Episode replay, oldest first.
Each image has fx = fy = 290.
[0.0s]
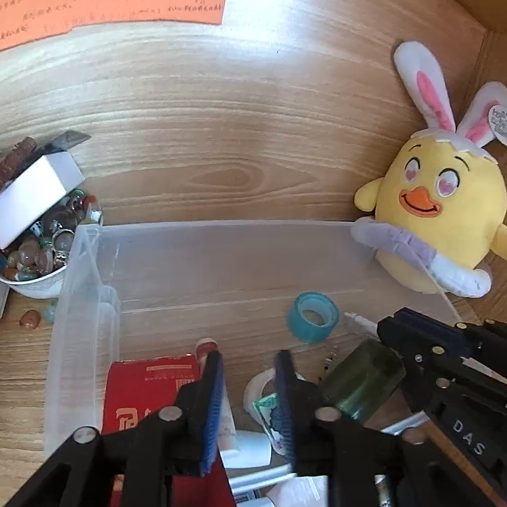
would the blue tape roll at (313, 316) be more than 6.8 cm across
No

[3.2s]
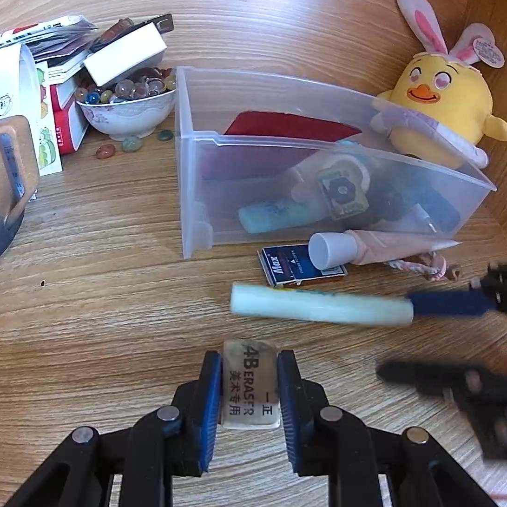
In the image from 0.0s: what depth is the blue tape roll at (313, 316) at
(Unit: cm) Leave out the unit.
22.9

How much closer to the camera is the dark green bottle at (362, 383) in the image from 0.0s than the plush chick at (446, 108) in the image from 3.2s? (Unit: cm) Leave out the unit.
6.6

